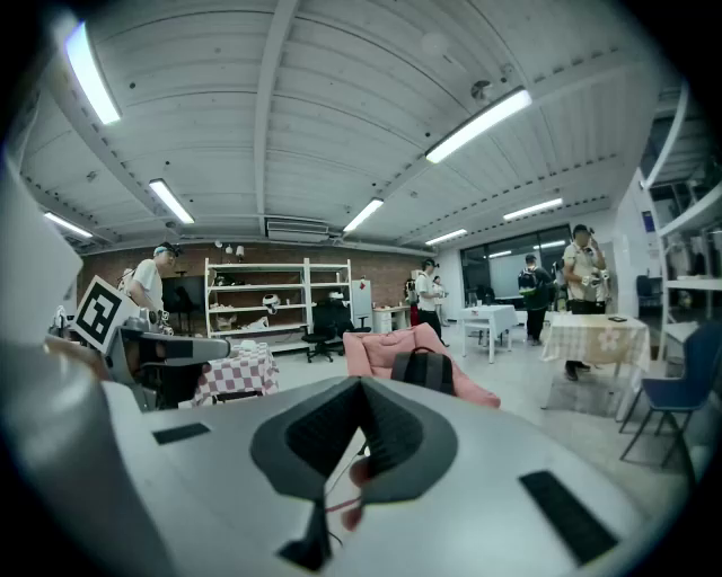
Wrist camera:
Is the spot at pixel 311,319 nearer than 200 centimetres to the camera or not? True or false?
false

